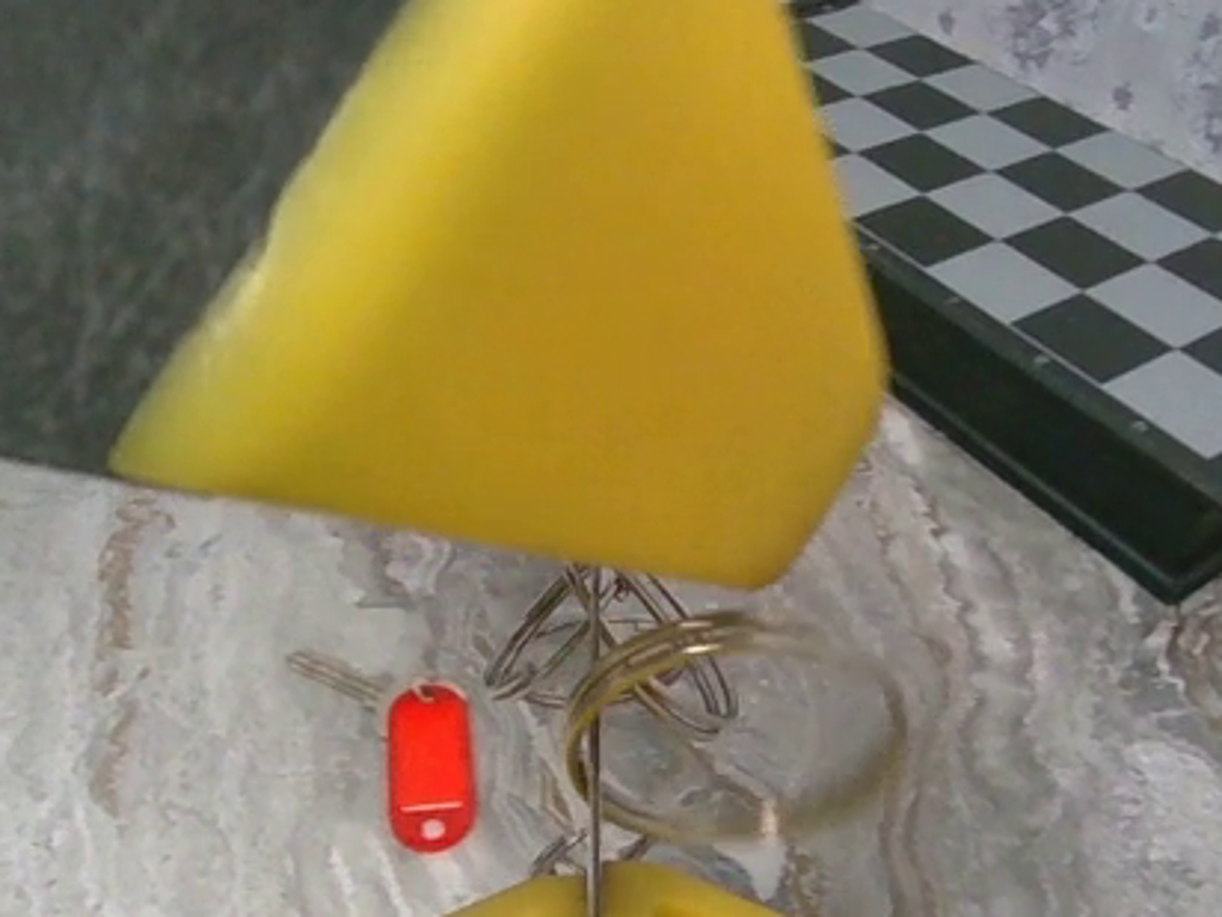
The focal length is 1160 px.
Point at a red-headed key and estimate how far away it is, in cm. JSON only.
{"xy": [428, 725], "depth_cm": 31.0}
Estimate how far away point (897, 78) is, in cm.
54.1
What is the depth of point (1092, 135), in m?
0.507
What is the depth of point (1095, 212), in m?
0.456
